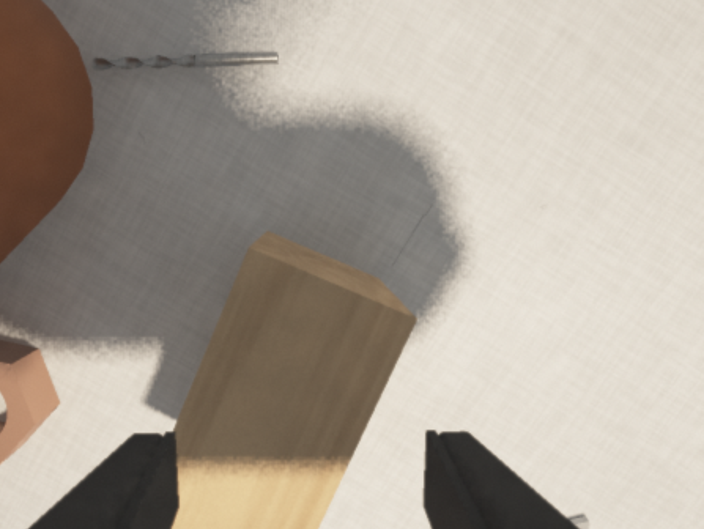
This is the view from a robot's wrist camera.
Q1. Camera-to-block at pixel x=281, y=408 range, in mm? No need to be exact. Return JSON.
A1. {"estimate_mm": 133}

Q2. What's the depth to the spot at pixel x=137, y=359, in mm? No need to be exact. Return JSON.
A2. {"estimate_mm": 197}

Q3. Estimate the camera's range to the spot at pixel x=553, y=421. I need it in mm. No need to be exact. Return JSON.
A3. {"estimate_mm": 214}

Q4. Please determine how far apart the spot at pixel x=553, y=421 and the block at pixel x=281, y=408 are. I need it in mm. No need to be exact. Return JSON.
A4. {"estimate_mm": 124}

Q5. how far away is the spot at pixel x=424, y=238 from the camera in this shot
I need it in mm. No need to be exact. Return JSON.
A5. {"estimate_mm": 202}

Q6. What depth does the camera see the spot at pixel x=619, y=370 at, in mm? No need to be exact. Return JSON.
A6. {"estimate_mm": 214}

Q7. How far is the spot at pixel x=493, y=74 to the spot at pixel x=63, y=336, in mm? No need to be exact. Return JSON.
A7. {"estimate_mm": 178}

